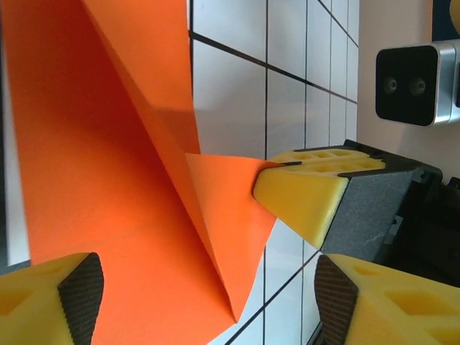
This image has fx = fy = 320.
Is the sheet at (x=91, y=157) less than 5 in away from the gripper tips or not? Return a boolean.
True
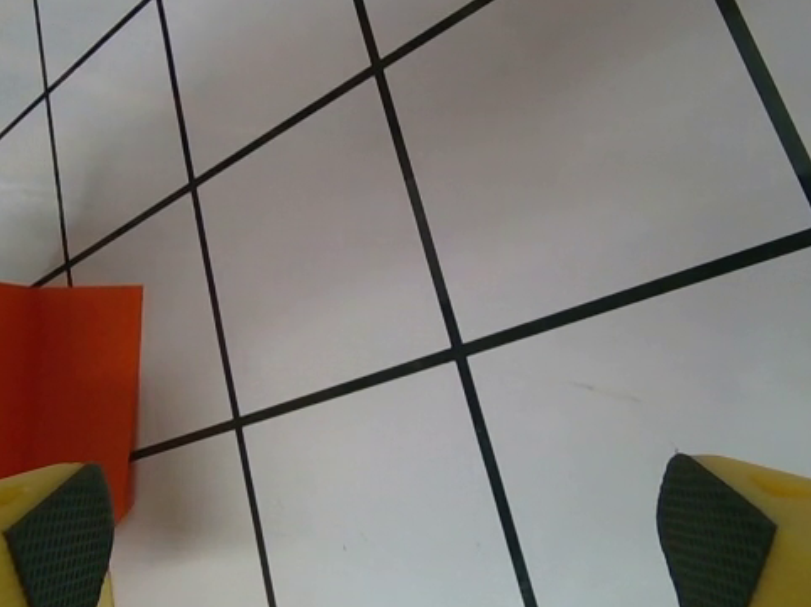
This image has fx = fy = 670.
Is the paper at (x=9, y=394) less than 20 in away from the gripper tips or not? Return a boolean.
True
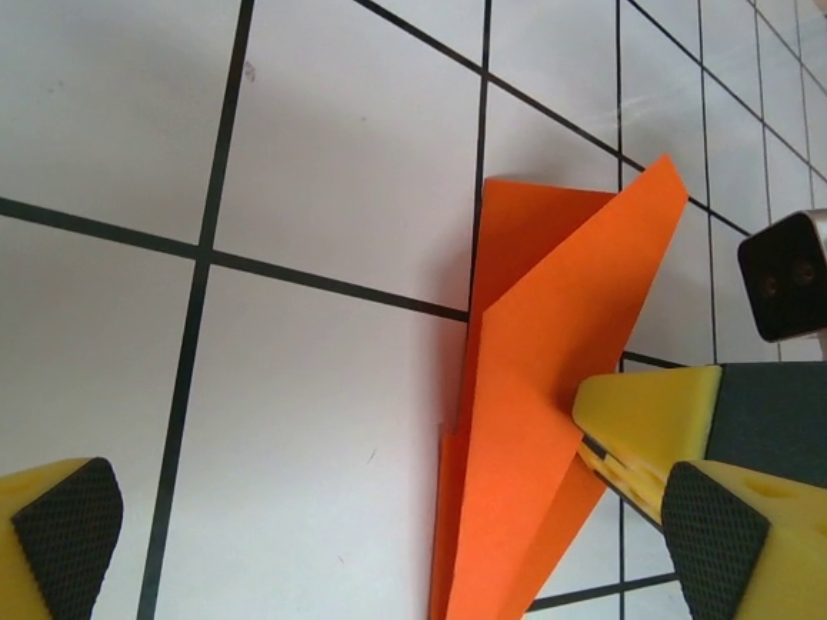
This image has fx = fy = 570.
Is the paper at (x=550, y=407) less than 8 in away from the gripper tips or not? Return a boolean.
True
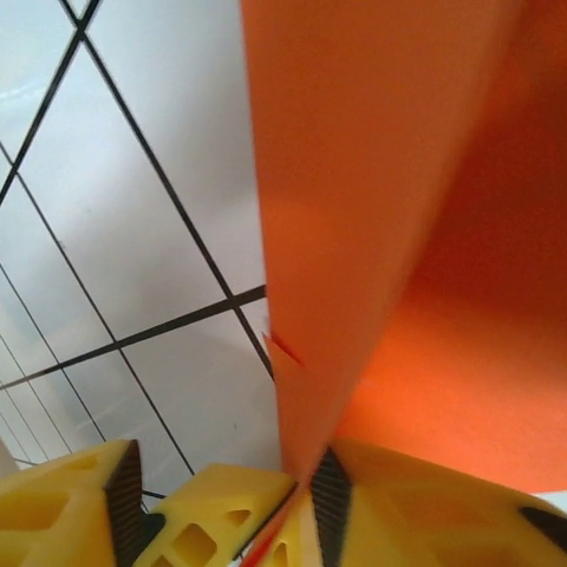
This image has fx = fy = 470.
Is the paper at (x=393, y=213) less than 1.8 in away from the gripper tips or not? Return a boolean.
False
